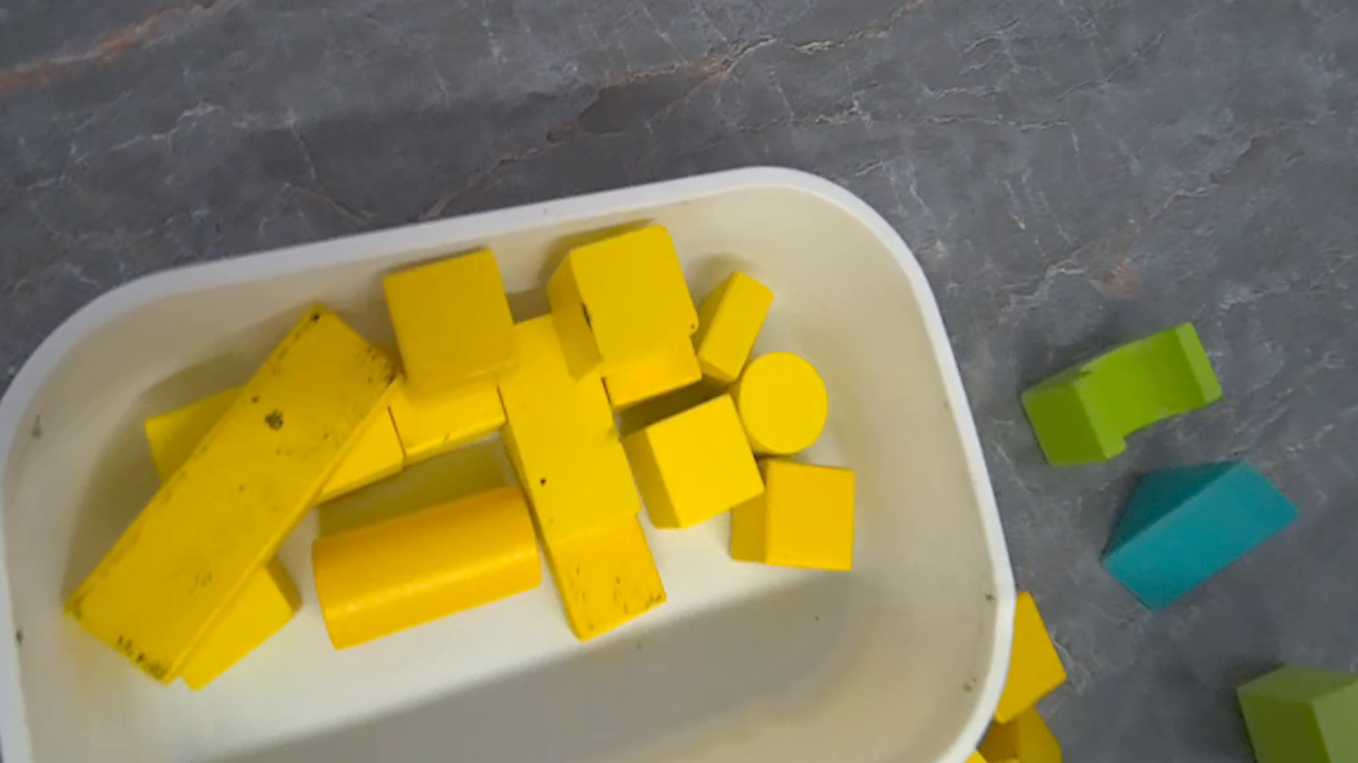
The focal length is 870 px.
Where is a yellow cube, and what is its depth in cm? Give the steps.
Location: (794, 525)
Endpoints: (737, 508), (854, 518)
Span in the image = sqrt((854 - 737)^2 + (518 - 508)^2) = 117 px
Physical span: about 3.5 cm
Distance from the camera = focal length * physical span / span in the image = 870 * 3.5 / 117 = 26.0 cm
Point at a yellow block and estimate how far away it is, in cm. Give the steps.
Location: (399, 573)
Endpoints: (319, 596), (534, 537)
Span in the image = sqrt((534 - 319)^2 + (596 - 537)^2) = 223 px
Physical span: about 5.9 cm
Distance from the camera = focal length * physical span / span in the image = 870 * 5.9 / 223 = 23.0 cm
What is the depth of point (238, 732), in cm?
24.7
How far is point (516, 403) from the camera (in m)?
0.249
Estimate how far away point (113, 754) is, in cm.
21.9
